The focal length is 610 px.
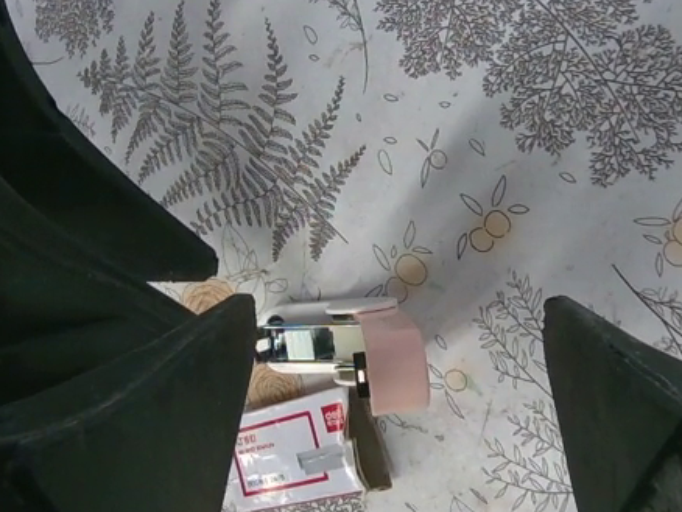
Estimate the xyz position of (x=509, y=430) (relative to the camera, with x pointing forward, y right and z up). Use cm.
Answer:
(21.1, 5.9, -6.1)

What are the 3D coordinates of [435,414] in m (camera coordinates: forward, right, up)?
(0.224, 0.035, -0.058)

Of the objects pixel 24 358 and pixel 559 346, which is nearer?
pixel 559 346

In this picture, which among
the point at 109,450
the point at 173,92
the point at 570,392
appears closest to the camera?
the point at 109,450

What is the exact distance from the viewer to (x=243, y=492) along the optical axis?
10.01 inches

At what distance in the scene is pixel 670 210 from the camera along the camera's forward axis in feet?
0.587

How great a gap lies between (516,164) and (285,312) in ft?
0.347

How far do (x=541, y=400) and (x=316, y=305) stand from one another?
0.293ft

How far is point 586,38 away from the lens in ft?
0.612

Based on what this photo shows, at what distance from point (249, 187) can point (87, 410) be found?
7.15 inches

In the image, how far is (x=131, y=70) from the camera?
284mm

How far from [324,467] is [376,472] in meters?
0.020

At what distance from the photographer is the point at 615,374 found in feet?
0.313

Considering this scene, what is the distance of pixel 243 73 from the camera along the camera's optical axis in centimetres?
25.3

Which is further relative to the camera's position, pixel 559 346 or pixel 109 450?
pixel 559 346

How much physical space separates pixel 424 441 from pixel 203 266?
108 millimetres

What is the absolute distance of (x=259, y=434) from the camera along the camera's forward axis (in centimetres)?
24.9

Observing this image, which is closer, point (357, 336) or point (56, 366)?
point (56, 366)

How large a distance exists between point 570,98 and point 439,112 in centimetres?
4.6

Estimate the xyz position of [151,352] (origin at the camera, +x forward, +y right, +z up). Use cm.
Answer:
(10.7, -3.2, -1.6)

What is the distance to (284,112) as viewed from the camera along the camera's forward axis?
0.246 m

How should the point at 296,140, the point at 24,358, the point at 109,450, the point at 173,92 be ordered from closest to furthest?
the point at 109,450 → the point at 24,358 → the point at 296,140 → the point at 173,92

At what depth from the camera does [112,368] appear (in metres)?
0.100
